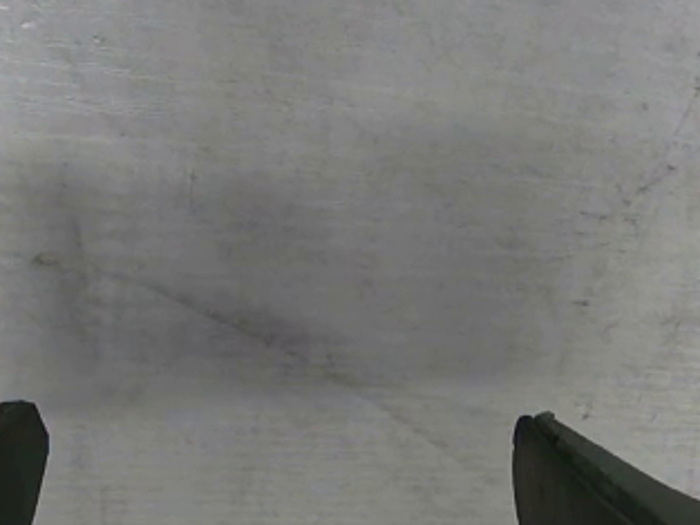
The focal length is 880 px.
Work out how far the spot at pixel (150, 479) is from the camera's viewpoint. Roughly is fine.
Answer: roughly 180mm
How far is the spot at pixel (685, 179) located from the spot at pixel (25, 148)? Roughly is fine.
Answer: roughly 121mm
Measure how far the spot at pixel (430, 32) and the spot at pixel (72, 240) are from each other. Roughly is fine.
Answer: roughly 73mm
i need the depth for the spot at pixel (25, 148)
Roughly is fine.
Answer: roughly 152mm
